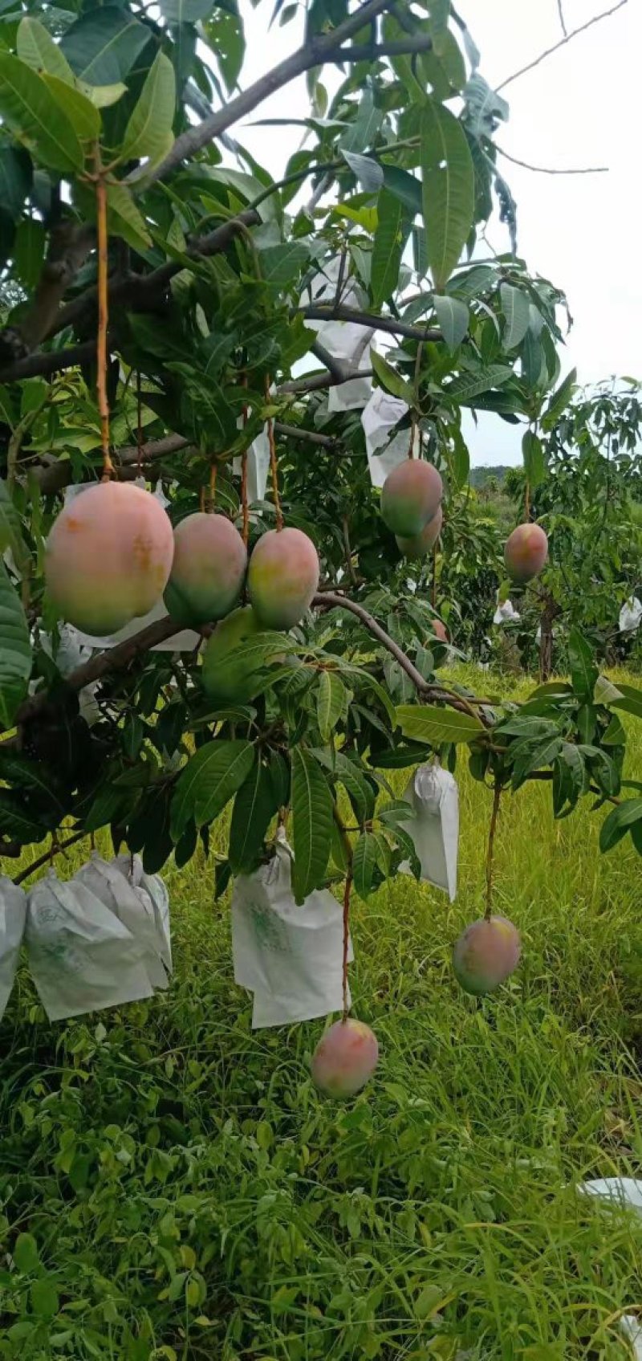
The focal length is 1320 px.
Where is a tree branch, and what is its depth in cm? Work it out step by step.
Pixel: (370, 323)
Edge pixels: (293, 309), (442, 338)
Apparent size = √((442 - 293)² + (338 - 309)²) = 152 px
Real size ≈ 17.5 cm
Depth = focal length · real size / apparent size = 1320 · 17.5 / 152 = 152.0 cm
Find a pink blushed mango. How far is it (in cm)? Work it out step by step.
Pixel: (107, 557)
Edge pixels: (83, 630), (132, 483)
Apparent size = √((132 - 83)² + (630 - 483)²) = 155 px
Real size ≈ 13.4 cm
Depth = focal length · real size / apparent size = 1320 · 13.4 / 155 = 114.1 cm
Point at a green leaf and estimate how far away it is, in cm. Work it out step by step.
Pixel: (445, 189)
Edge pixels: (442, 105), (442, 287)
Apparent size = 287 - 105 = 182 px
Real size ≈ 16.7 cm
Depth = focal length · real size / apparent size = 1320 · 16.7 / 182 = 121.1 cm
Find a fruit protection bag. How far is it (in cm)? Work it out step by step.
Pixel: (286, 945)
Edge pixels: (278, 840), (302, 1020)
Apparent size = √((302 - 278)² + (1020 - 840)²) = 182 px
Real size ≈ 24.6 cm
Depth = focal length · real size / apparent size = 1320 · 24.6 / 182 = 178.4 cm
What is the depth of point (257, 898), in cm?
179.5
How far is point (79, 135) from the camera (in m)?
1.05
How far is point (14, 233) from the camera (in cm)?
123.2
